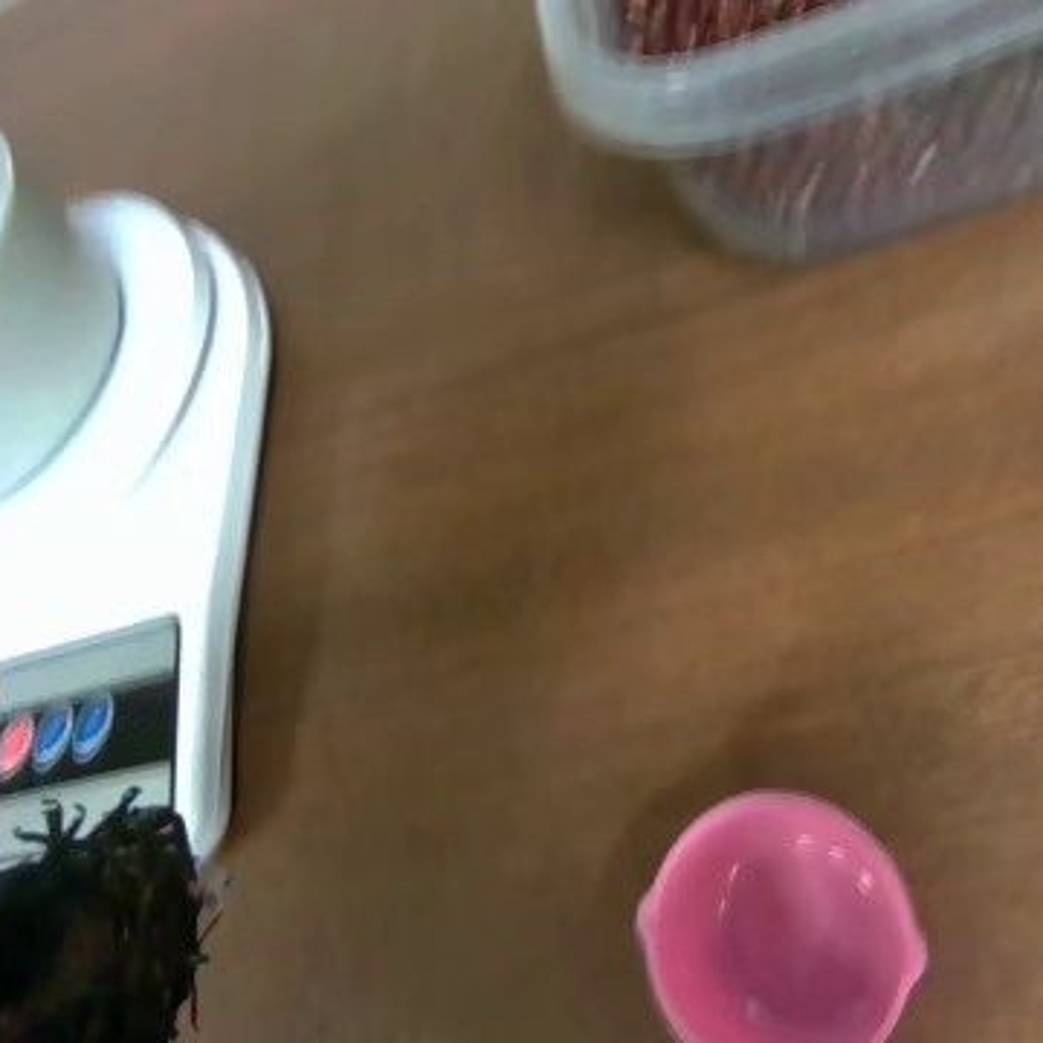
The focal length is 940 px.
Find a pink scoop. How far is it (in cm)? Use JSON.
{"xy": [777, 925], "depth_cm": 17.3}
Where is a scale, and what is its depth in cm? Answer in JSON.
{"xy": [18, 685], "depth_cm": 25.5}
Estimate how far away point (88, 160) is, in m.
0.414
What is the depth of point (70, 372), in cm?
25.2
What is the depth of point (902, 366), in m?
0.220
